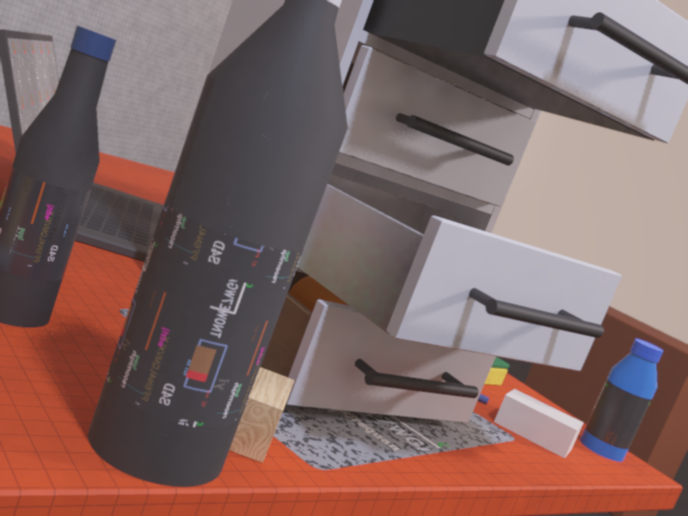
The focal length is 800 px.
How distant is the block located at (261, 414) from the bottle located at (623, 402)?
18 inches

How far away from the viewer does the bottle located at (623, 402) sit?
33 inches

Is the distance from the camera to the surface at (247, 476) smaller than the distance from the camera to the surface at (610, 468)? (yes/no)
yes

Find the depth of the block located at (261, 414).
21 inches

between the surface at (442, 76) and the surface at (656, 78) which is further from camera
the surface at (442, 76)

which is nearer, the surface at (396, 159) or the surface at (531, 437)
the surface at (396, 159)

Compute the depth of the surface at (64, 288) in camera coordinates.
29 inches

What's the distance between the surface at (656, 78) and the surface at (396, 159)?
9 inches

